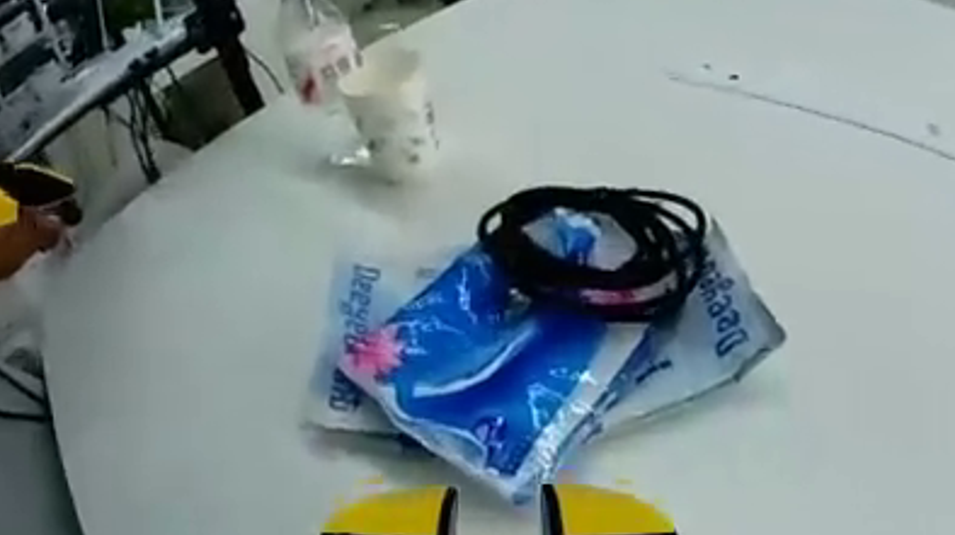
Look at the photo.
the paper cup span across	53 mm
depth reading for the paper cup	326 mm
